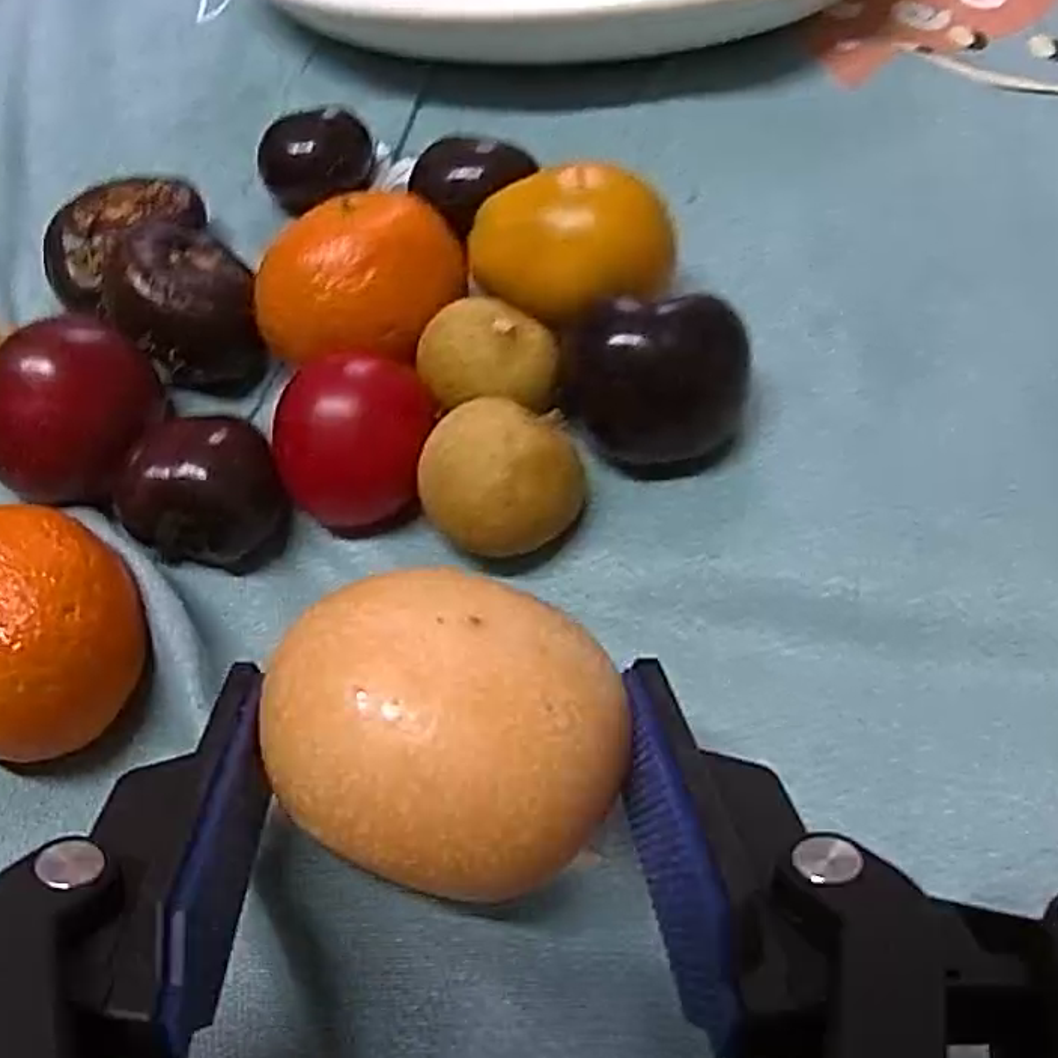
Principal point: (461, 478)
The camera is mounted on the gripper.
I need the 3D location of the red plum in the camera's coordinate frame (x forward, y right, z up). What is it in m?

(0.171, -0.075, 0.009)

